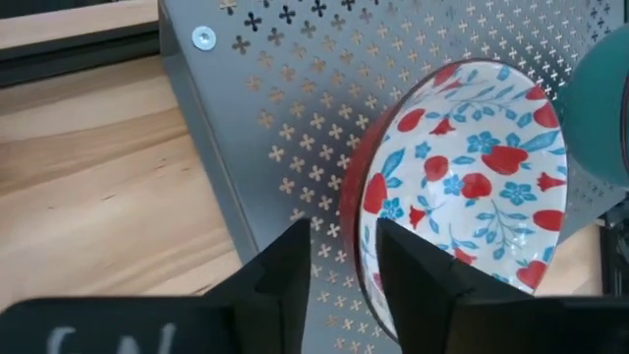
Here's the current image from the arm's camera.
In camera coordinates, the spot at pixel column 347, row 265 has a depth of 168 millimetres.
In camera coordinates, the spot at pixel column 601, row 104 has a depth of 171 millimetres.
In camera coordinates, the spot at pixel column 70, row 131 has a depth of 233 millimetres.
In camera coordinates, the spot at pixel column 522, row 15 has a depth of 197 millimetres.
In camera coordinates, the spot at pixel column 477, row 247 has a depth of 162 millimetres.
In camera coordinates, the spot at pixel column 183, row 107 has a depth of 261 millimetres.
